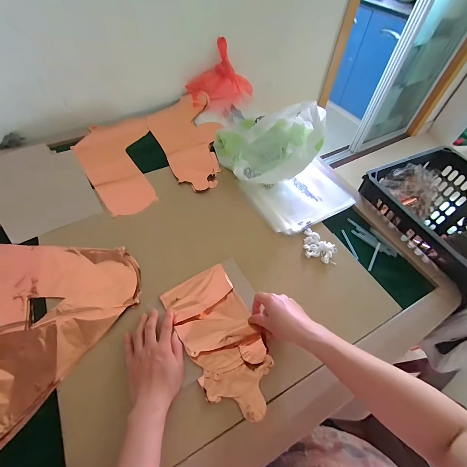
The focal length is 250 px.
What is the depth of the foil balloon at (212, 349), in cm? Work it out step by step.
Edge pixels: (193, 276), (260, 421)
Actual span ≈ 28.0 cm
Span in the image = √((260 − 193)² + (421 − 276)²) = 160 px
Distance from the camera = focal length × actual span ÷ span in the image = 250 × 28.0 ÷ 160 = 43.8 cm
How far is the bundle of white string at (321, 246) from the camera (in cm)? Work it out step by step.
Edge pixels: (303, 242), (335, 263)
Actual span ≈ 8.4 cm
Span in the image = √((335 − 303)² + (263 − 242)²) = 38 px
Distance from the camera = focal length × actual span ÷ span in the image = 250 × 8.4 ÷ 38 = 55.3 cm
